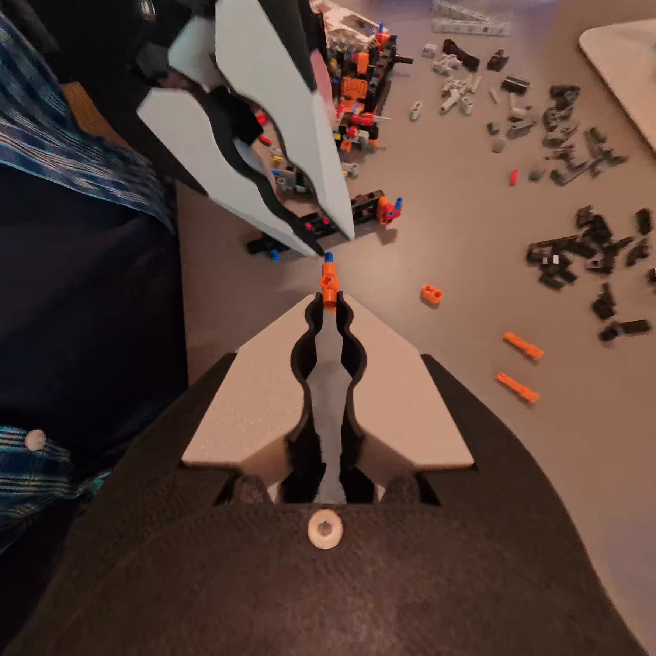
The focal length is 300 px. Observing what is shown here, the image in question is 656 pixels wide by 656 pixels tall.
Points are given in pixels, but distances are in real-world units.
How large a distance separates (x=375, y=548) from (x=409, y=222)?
24.9 cm

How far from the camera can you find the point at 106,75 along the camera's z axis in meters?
0.119

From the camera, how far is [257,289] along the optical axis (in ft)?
0.788

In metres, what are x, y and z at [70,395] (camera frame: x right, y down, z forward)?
(-0.158, 0.041, 0.184)

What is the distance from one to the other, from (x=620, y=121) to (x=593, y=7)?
0.659ft

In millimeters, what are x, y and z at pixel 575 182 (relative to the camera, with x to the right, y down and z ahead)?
(213, -126, 253)

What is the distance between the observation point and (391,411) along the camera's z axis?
7.5 centimetres

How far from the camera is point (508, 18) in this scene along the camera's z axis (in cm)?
34.9

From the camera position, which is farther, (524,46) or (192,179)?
(524,46)

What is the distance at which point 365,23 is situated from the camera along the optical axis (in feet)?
1.207

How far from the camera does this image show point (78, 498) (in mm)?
196

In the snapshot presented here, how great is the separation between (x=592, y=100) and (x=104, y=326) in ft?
1.554

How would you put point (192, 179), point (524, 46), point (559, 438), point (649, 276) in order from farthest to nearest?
1. point (524, 46)
2. point (649, 276)
3. point (559, 438)
4. point (192, 179)

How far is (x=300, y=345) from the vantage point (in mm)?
98

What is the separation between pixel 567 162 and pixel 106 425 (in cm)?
43.4

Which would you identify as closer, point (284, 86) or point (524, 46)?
point (284, 86)

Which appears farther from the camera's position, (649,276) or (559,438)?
(649,276)

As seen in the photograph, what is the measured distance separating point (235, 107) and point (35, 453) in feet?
0.704

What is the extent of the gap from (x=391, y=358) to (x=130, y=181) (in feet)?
0.858

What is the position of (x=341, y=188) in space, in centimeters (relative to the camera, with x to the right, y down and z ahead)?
(0.7, -6.8, 14.4)

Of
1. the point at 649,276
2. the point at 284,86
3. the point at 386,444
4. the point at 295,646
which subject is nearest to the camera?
the point at 295,646

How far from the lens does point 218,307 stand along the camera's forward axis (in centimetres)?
23.7

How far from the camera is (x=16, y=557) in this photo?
176mm
